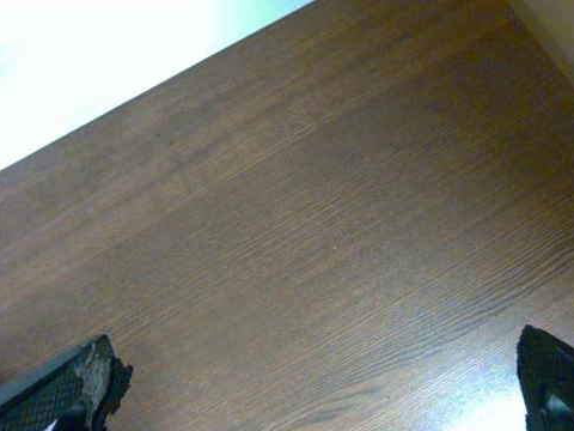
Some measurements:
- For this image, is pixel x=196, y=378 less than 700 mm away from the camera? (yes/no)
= yes
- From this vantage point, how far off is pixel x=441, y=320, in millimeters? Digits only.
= 402
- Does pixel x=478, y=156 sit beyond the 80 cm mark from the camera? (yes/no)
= no
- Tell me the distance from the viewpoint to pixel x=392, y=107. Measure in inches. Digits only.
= 17.7
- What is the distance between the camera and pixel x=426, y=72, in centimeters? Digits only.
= 45.4
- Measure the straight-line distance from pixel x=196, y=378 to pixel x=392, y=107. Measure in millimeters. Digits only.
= 370
